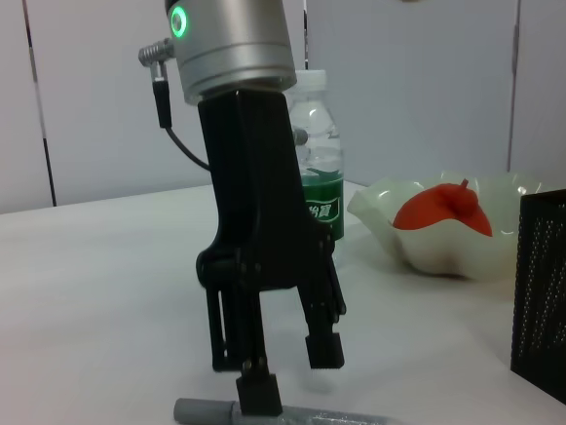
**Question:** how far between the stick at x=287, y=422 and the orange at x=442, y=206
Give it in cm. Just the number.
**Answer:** 26.3

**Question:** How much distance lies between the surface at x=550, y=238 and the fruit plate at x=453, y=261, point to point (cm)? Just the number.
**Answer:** 16.7

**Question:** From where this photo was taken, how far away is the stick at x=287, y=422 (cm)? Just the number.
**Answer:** 30.4

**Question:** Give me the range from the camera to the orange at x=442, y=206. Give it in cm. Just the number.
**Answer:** 50.1

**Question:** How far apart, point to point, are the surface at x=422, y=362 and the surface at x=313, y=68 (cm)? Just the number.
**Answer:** 64.3

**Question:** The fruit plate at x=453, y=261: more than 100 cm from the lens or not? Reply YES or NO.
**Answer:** NO

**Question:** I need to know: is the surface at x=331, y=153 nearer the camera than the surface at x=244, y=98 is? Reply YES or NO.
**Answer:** NO

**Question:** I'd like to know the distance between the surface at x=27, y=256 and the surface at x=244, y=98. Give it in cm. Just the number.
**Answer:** 43.2

